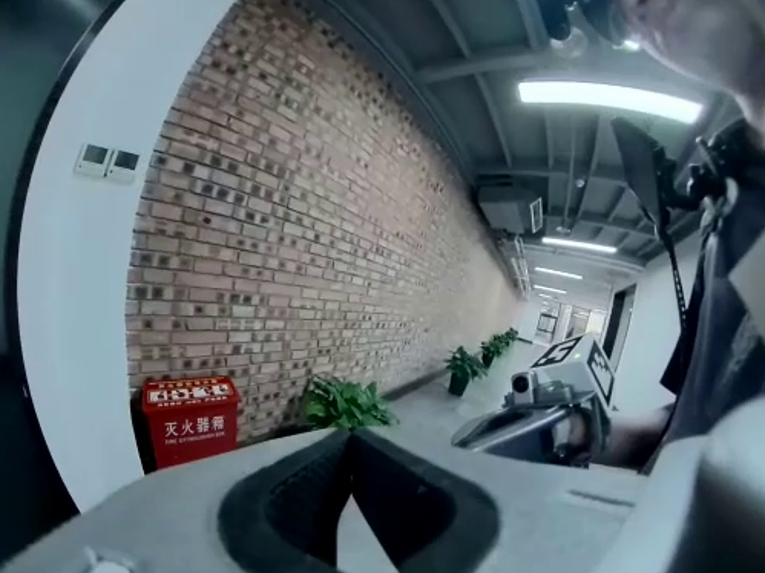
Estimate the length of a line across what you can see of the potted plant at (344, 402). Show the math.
Real span ~ 46.3 cm
Edge pixels: (304, 402), (387, 402)
Span in pixels = 387 - 304 = 83 px
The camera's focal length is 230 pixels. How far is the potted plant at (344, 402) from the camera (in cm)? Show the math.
Depth = focal length * real span / span in pixels = 230 * 46.3 / 83 = 128.3 cm
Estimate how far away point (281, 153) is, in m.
0.929
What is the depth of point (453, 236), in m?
2.548
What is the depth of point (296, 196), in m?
1.056
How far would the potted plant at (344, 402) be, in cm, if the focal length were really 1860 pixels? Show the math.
Depth = focal length * real span / span in pixels = 1860 * 46.3 / 83 = 1037.6 cm
